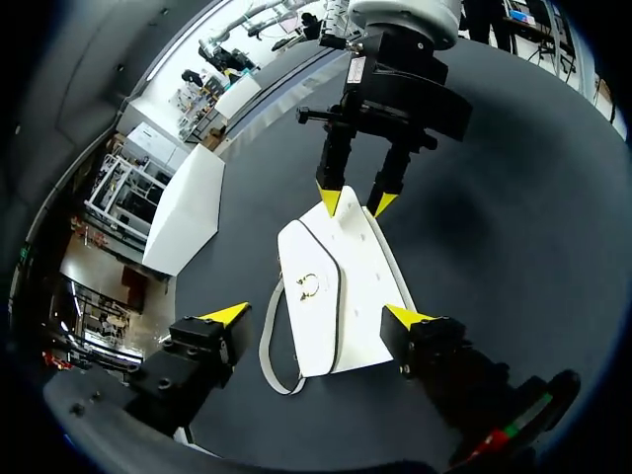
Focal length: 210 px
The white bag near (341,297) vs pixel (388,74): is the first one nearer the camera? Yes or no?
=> No.
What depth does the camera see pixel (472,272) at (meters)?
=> The depth is 0.179 m.
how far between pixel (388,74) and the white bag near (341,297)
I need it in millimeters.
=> approx 190 mm
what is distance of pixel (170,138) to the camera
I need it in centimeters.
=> Estimated at 388.2 cm.
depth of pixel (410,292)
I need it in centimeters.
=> Looks like 21.4 cm.
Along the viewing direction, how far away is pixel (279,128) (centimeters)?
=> 59.0 cm, roughly.
